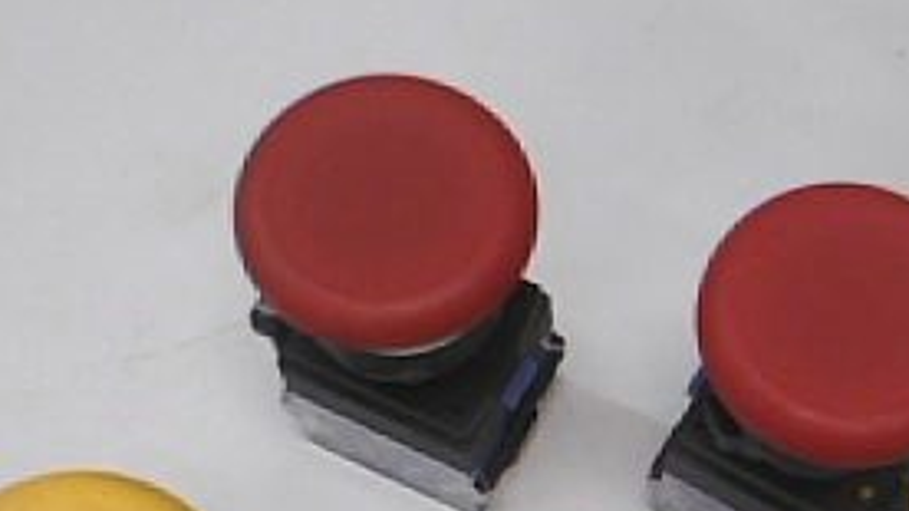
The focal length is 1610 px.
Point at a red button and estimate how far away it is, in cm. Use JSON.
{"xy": [386, 192], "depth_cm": 20.4}
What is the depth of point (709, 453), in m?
0.236
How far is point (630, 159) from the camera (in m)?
0.291
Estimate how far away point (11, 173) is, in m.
0.282
